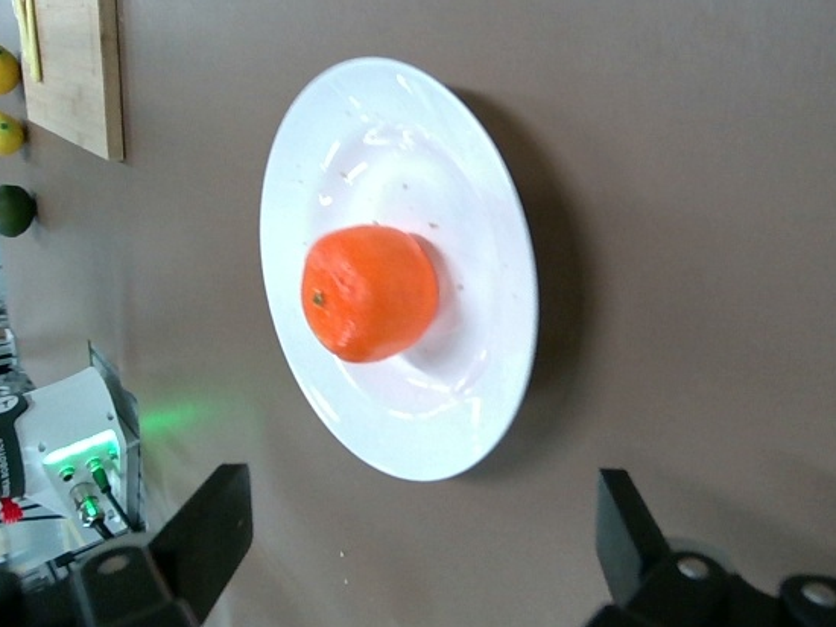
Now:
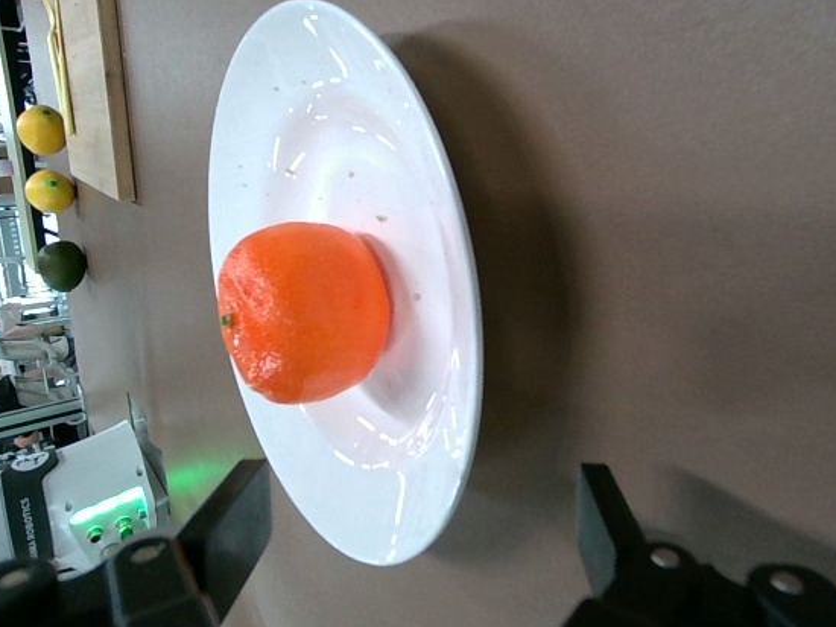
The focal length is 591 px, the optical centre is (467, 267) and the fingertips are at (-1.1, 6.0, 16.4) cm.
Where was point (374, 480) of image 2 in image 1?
[413, 422]
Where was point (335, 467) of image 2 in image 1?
[374, 411]
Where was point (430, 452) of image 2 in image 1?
[471, 402]
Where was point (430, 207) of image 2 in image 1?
[485, 225]
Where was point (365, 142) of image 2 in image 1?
[422, 164]
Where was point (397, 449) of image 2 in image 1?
[435, 400]
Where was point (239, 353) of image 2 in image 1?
[327, 325]
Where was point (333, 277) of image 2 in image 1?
[404, 271]
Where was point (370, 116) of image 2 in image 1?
[430, 146]
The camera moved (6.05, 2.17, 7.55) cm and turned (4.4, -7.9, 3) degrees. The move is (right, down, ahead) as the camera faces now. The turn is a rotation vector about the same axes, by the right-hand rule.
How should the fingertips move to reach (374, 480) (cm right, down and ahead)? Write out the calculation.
In image 1: (413, 422)
Lens distortion: small
Without the rotation = (413, 422) rotated by (-4.4, 7.9, -3) degrees = (504, 472)
Parallax in x = 504 - 374 = 130 px
Pixels from centre = 504 - 467 = 37 px
Depth = (focal length * move right - pixels from centre * move ahead) / parallax = (591 * 6.05 - 37 * 7.55) / 130 = (3575.55 - 279.35) / 130 = 3296.2 / 130 = 25.4 cm
Right of the camera = (x - centre x) * depth / focal length = (374 - 467) * 25.4 / 591 = -4.0 cm
Down from the camera = (y - centre y) * depth / focal length = (480 - 267) * 25.4 / 591 = 9.2 cm
Offset = (right, down, depth) - fingertips = (-4.0, 9.2, 25.4) - (-1.1, 6.0, 16.4) = (-2.9, 3.2, 9.0) cm
Would the fingertips close on that exact spot? no
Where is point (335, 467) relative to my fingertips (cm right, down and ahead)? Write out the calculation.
In image 1: (374, 411)
Lens distortion: small
Without the rotation = (374, 411) rotated by (-4.4, 7.9, -3) degrees = (464, 461)
Parallax in x = 464 - 335 = 129 px
Pixels from centre = 464 - 467 = -3 px
Depth = (focal length * move right - pixels from centre * move ahead) / parallax = (591 * 6.05 - (-3) * 7.55) / 129 = (3575.55 - (-22.65)) / 129 = 3598.2 / 129 = 27.9 cm
Right of the camera = (x - centre x) * depth / focal length = (335 - 467) * 27.9 / 591 = -6.2 cm
Down from the camera = (y - centre y) * depth / focal length = (467 - 267) * 27.9 / 591 = 9.4 cm
Offset = (right, down, depth) - fingertips = (-6.2, 9.4, 27.9) - (-1.1, 6.0, 16.4) = (-5.1, 3.4, 11.5) cm
Would the fingertips close on that exact spot? no
